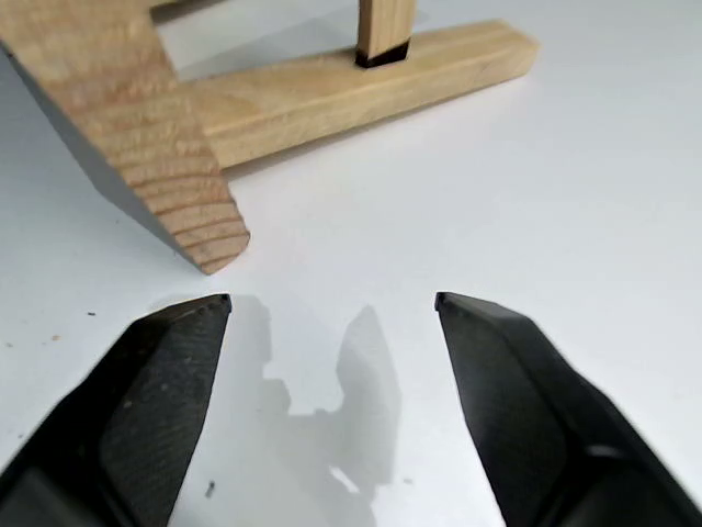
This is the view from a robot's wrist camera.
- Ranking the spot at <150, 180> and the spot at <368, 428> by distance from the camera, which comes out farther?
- The spot at <368, 428>
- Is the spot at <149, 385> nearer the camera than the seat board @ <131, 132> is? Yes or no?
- Yes
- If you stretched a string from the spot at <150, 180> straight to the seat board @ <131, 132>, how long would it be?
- 16 mm
